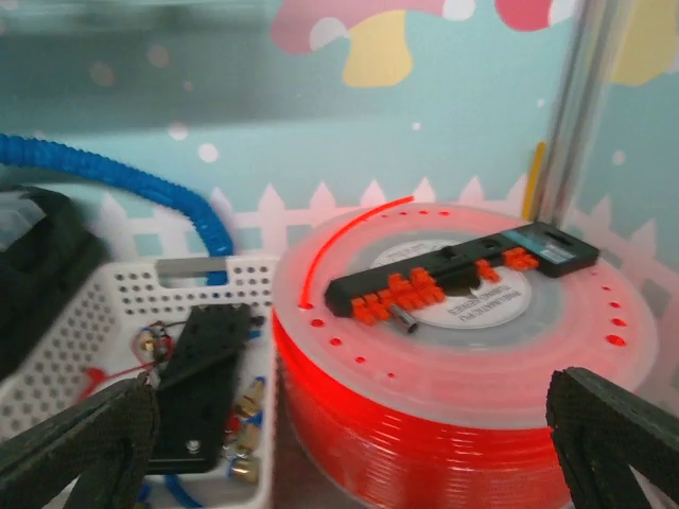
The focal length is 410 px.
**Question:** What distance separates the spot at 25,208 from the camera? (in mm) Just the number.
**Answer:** 357

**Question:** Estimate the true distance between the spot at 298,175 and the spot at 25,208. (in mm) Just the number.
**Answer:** 256

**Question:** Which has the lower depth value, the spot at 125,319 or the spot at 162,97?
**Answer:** spot at 162,97

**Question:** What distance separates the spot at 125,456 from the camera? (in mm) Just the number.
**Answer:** 85

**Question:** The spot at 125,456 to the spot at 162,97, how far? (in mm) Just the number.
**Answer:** 397

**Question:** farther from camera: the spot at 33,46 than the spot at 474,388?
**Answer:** yes

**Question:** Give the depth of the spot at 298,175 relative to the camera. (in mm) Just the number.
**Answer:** 460

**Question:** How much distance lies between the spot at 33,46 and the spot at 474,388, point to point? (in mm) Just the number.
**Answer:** 469

